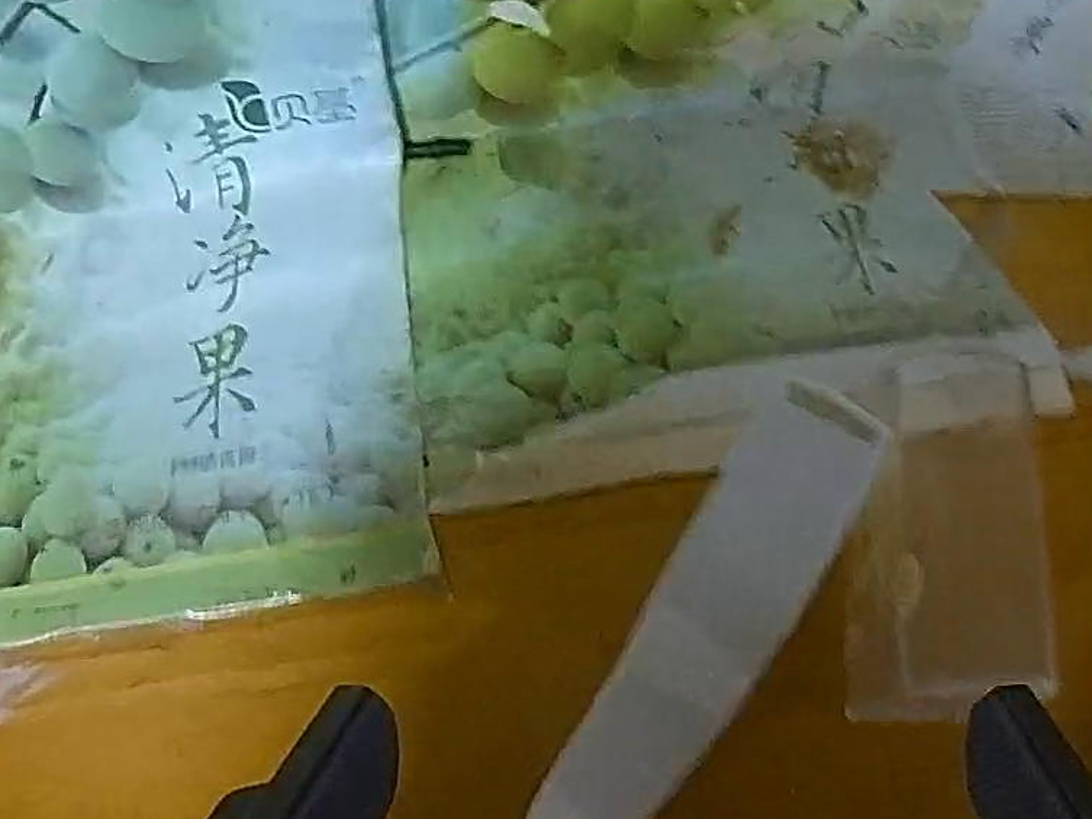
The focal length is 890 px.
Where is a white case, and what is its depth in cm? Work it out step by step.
Position in the image: (714, 610)
Edge pixels: (648, 595), (771, 664)
Size in the image = √((771 - 648)² + (664 - 595)²) = 141 px
Actual size ≈ 2.1 cm
Depth = focal length · actual size / size in the image = 890 · 2.1 / 141 = 13.3 cm
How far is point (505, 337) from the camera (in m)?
0.192
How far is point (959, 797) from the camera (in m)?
0.167
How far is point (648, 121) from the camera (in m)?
0.218
